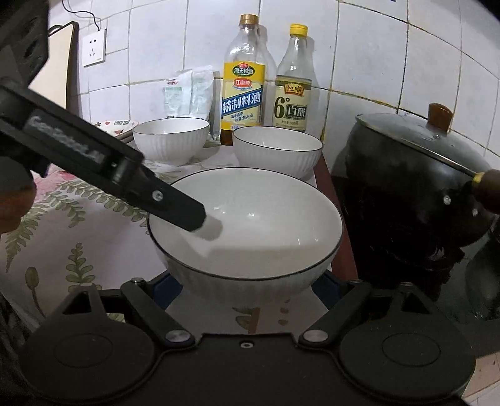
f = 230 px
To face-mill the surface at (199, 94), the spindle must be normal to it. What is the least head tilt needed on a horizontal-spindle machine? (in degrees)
About 15 degrees

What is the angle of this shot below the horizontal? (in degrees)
About 31 degrees

